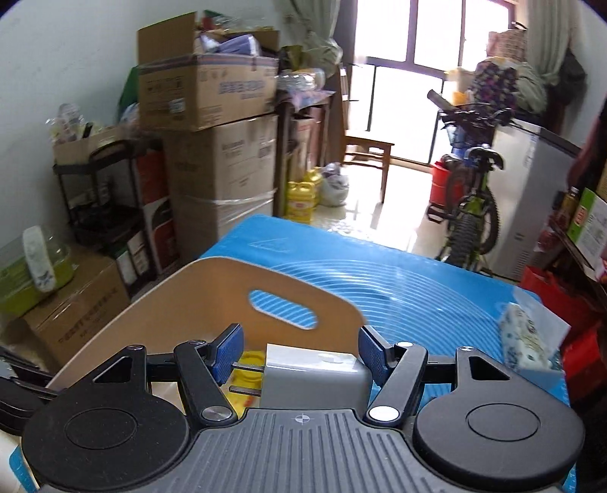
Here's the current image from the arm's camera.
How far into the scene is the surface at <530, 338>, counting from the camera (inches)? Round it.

Its depth is about 12 in.

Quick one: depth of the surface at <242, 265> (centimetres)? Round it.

Roughly 30 cm from the viewpoint.

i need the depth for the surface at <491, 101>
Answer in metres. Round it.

It's roughly 1.32 m from the lens.

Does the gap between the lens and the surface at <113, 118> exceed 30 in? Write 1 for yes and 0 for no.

1

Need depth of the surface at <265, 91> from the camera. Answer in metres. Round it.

About 0.92 m.

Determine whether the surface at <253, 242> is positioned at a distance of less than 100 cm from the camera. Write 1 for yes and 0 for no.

1

